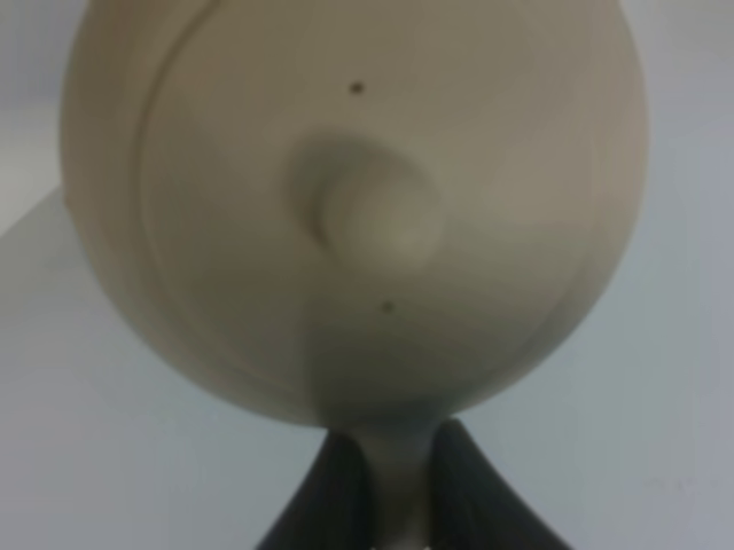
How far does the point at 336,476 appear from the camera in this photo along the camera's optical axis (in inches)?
3.78

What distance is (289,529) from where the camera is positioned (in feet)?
0.278

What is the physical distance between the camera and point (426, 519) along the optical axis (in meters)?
0.108

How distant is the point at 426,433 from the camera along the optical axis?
110 millimetres

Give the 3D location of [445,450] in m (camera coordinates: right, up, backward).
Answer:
(0.011, -0.026, -0.103)

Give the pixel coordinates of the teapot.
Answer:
(357, 206)

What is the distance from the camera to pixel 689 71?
19.5 centimetres

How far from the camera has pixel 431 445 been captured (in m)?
0.107

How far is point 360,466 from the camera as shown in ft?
0.328

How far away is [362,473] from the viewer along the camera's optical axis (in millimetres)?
99

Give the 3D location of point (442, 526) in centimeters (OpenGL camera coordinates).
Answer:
(1.0, -3.5, -9.9)
